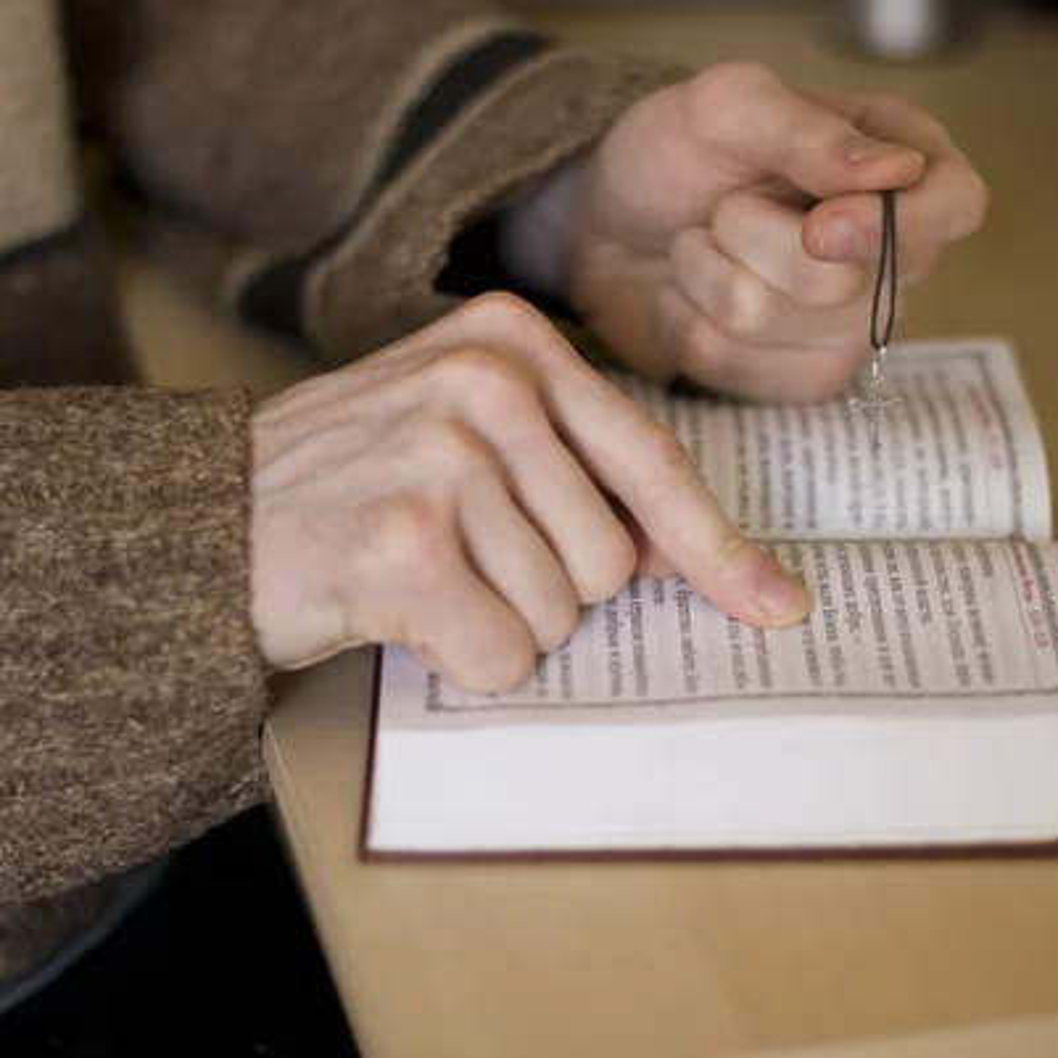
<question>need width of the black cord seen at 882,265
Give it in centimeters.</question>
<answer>Probably around 0.4 centimeters.</answer>
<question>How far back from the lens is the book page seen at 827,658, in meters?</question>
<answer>The book page seen at 827,658 sits about 0.587 meters away.</answer>
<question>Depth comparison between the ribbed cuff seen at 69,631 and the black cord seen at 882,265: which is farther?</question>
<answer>The black cord is the more distant one.</answer>
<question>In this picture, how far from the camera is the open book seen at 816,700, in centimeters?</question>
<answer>The open book seen at 816,700 sits about 57.1 centimeters away.</answer>
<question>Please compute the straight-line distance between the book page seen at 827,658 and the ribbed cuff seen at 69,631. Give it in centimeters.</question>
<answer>Somewhere around 15.8 centimeters.</answer>
